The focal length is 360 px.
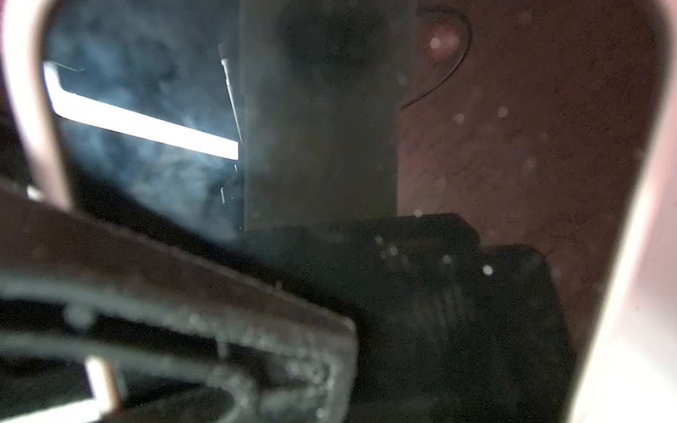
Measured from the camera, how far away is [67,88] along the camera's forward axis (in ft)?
0.162

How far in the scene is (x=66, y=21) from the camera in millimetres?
46

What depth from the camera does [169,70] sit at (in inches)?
2.09

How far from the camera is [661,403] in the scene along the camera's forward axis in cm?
18.7

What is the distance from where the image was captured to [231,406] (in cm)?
5.8

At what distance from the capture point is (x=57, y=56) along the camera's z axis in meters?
0.048

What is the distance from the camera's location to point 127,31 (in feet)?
0.156

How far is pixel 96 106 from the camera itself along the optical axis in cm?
5.0
